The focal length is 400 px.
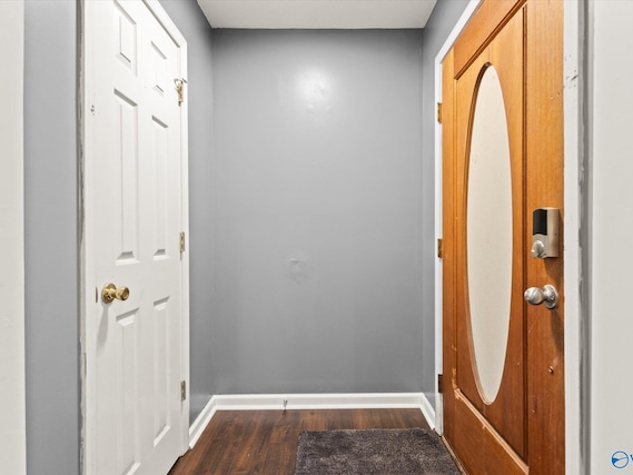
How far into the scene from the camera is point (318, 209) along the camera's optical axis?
2615 millimetres

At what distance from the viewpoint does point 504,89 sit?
1399 millimetres

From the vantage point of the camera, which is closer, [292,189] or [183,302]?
[183,302]

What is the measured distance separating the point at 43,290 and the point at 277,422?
5.71ft

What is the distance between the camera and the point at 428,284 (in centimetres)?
244

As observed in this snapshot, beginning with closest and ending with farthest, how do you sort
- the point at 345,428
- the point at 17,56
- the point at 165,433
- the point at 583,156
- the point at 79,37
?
the point at 17,56 < the point at 583,156 < the point at 79,37 < the point at 165,433 < the point at 345,428

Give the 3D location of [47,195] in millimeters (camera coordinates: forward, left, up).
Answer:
(1045, 694, 109)

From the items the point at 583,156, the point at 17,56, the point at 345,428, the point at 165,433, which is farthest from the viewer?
the point at 345,428

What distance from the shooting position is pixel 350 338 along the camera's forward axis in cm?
261

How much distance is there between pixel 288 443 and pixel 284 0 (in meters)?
2.46

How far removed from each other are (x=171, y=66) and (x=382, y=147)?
1.33m

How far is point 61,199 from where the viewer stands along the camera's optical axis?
1.10 meters

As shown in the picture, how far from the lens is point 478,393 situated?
5.40 ft

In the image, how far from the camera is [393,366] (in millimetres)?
2607

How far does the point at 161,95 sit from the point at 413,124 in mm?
1555

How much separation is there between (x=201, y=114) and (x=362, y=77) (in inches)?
41.3

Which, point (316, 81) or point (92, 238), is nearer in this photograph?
point (92, 238)

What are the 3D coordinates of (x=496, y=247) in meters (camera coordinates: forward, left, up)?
(1.49, -0.68, -0.04)

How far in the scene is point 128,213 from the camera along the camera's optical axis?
1.49 m

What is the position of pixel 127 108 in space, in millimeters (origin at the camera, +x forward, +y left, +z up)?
(1483, 693, 473)

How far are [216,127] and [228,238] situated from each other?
73cm

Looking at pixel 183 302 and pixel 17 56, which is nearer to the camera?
pixel 17 56

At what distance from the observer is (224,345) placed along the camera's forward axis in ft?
8.58
